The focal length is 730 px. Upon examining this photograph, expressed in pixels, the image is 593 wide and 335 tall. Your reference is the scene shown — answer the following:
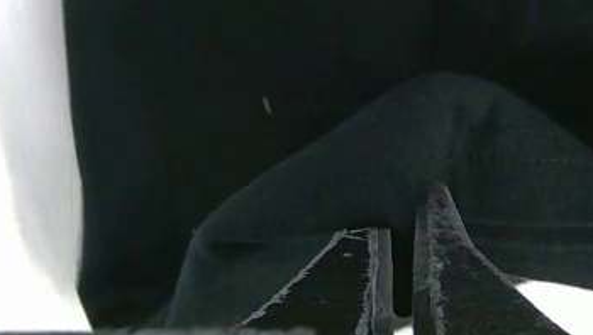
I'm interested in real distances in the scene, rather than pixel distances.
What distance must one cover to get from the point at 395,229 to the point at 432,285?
25 mm

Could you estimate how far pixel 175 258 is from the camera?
214 millimetres

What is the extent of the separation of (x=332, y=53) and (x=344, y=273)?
125mm

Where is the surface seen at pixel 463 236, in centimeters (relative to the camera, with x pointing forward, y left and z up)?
(10.9, -2.5, -1.0)

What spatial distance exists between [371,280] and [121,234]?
0.419 ft

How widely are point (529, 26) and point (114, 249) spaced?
0.470ft

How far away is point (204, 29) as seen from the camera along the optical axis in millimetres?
197

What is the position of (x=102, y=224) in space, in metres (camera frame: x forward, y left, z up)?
(0.207, 0.051, -0.015)

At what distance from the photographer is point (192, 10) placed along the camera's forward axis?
0.19 metres

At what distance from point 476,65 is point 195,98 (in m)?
0.09

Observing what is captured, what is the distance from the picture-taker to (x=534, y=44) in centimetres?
22.8

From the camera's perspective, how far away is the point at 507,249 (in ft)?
0.54

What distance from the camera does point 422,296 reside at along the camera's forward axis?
0.288 ft

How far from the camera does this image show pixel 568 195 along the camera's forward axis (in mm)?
166

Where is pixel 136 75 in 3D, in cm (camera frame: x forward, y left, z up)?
(19.6, 4.1, 2.4)

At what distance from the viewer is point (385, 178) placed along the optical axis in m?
0.14

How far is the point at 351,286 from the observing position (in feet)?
0.30
